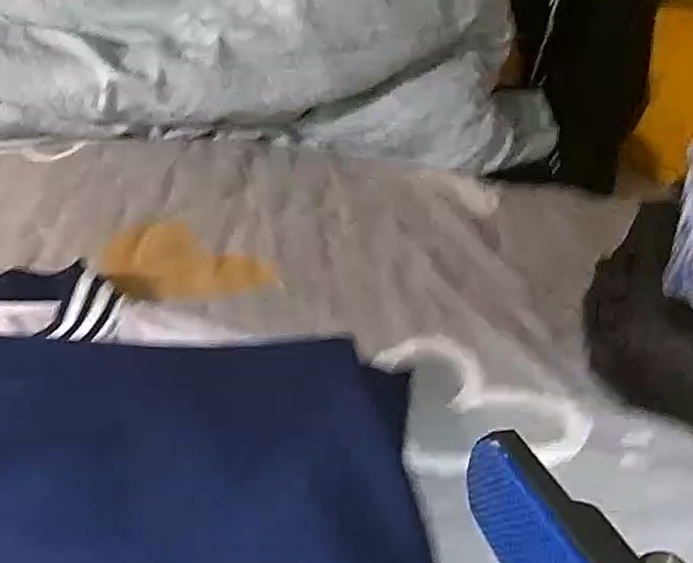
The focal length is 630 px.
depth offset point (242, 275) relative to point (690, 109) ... -24.3 centimetres.
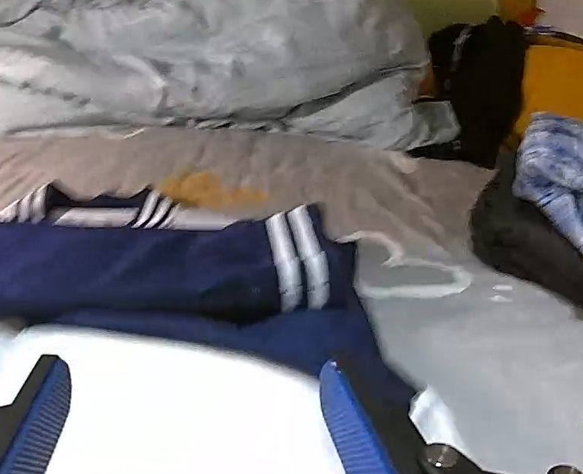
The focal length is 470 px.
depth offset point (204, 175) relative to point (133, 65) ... -10.2 centimetres.
